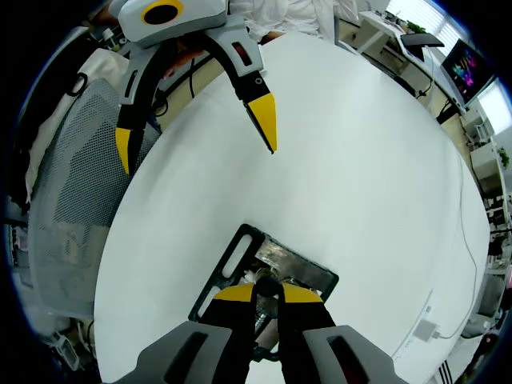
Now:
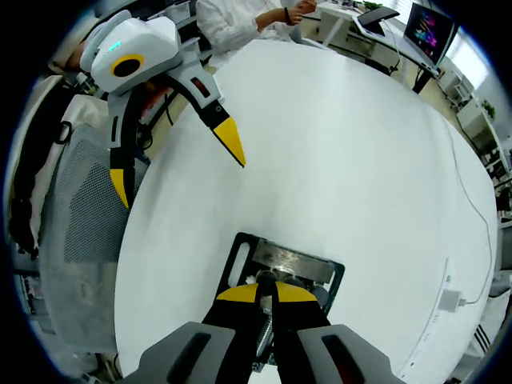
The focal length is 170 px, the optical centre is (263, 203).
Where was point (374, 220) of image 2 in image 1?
[375, 238]
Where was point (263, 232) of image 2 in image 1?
[268, 228]
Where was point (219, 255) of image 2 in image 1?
[218, 243]
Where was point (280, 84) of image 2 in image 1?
[312, 80]
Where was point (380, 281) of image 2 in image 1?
[368, 297]
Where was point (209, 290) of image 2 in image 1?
[200, 276]
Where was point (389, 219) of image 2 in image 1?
[389, 240]
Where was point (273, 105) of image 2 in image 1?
[301, 100]
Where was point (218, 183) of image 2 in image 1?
[231, 168]
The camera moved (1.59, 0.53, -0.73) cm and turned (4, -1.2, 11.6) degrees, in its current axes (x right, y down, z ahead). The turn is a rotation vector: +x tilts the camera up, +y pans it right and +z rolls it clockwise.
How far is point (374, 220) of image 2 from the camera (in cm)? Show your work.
In image 1: (375, 238)
Lens distortion: too large to triangulate
Depth by eye ≈ 19.5 cm
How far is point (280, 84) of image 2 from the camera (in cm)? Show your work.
In image 1: (312, 80)
Lens distortion: too large to triangulate
Depth by eye ≈ 25.6 cm
